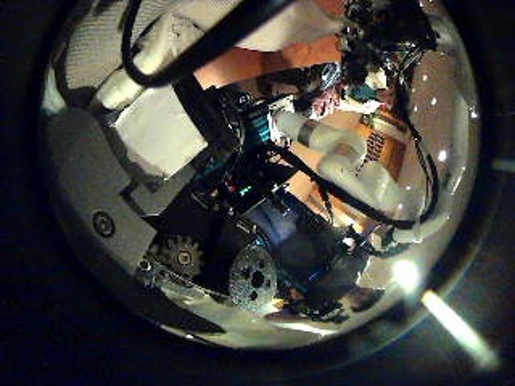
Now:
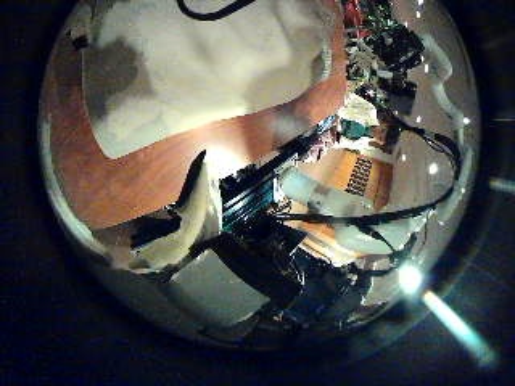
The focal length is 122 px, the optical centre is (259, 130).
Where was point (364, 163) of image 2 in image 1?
[377, 138]
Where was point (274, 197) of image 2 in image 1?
[271, 135]
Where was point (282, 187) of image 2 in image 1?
[277, 124]
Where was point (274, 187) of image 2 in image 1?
[269, 124]
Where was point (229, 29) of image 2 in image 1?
out of view
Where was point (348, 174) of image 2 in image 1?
hidden
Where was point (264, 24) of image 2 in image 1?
out of view
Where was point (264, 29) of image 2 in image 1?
out of view
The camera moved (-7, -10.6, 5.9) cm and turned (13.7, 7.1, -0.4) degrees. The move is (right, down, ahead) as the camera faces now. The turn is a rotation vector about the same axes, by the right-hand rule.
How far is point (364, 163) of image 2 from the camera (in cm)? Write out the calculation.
Match in image 1: (377, 138)
Lens distortion: too large to triangulate
Depth ~ 396.3 cm
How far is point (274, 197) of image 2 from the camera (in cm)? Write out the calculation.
Match in image 1: (271, 135)
Lens distortion: too large to triangulate
Depth ~ 39.1 cm
